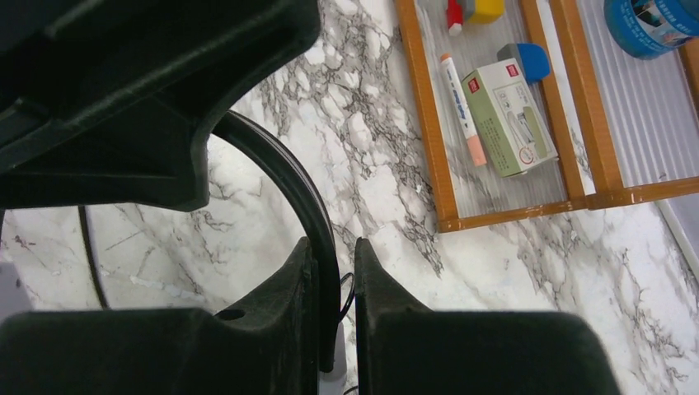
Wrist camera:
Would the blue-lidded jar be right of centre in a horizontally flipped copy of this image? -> no
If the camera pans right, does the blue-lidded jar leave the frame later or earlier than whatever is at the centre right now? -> later
